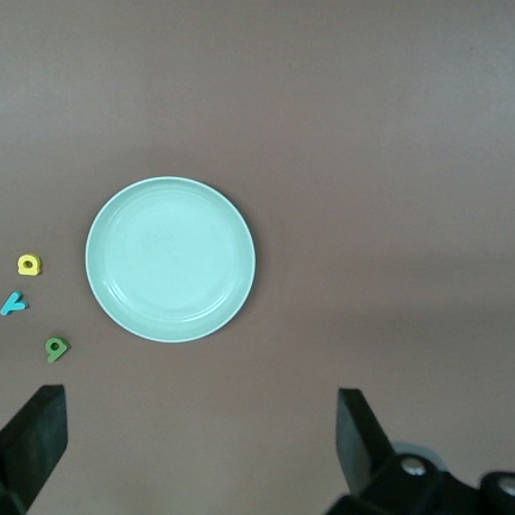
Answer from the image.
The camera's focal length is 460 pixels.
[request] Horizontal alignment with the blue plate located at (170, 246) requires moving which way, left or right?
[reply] left
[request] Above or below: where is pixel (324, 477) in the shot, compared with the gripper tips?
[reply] below
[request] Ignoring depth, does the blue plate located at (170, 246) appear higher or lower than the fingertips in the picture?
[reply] higher
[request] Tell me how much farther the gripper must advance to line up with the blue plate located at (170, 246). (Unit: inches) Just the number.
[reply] 15.5
